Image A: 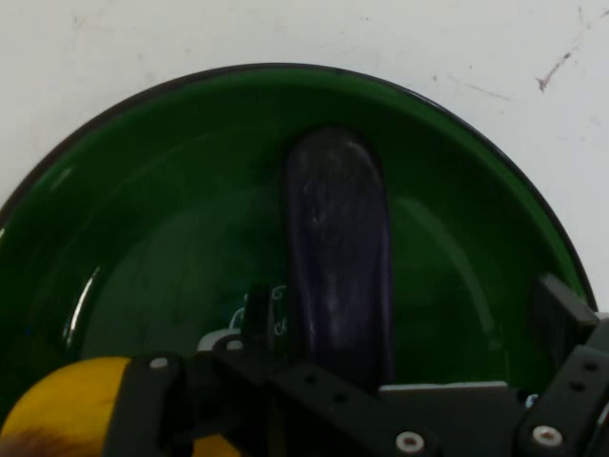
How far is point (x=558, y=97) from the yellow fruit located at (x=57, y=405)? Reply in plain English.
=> Roughly 0.220 metres.
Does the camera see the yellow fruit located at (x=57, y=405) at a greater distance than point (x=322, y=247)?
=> No
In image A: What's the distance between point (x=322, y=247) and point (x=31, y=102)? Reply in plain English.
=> Roughly 0.139 metres in a straight line.
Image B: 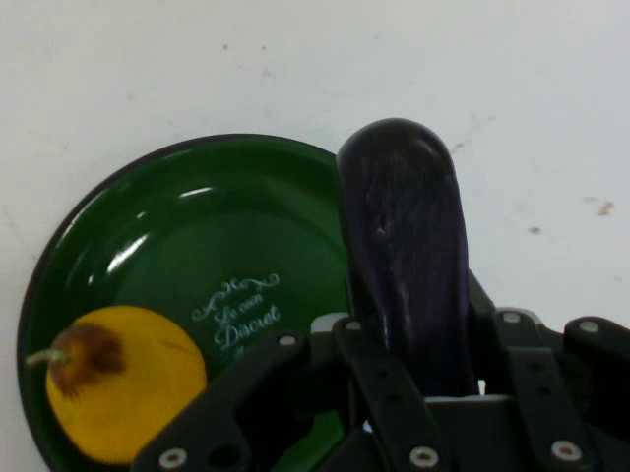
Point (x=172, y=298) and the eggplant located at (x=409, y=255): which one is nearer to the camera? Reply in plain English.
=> The eggplant located at (x=409, y=255) is in front.
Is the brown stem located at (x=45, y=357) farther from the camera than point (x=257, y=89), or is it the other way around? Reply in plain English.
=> It's point (x=257, y=89).
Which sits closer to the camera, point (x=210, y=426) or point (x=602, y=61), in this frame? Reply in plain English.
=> The nearer one is point (x=210, y=426).
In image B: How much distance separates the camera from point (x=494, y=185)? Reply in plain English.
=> About 0.369 metres.
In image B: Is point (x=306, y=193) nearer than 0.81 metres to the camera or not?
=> Yes
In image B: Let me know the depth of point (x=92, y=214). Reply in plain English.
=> I'd say 0.329 metres.
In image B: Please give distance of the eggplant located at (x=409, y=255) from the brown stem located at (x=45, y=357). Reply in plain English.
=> They're about 0.169 metres apart.
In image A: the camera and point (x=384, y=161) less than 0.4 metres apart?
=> Yes
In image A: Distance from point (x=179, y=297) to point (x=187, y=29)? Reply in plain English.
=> Approximately 0.114 metres.
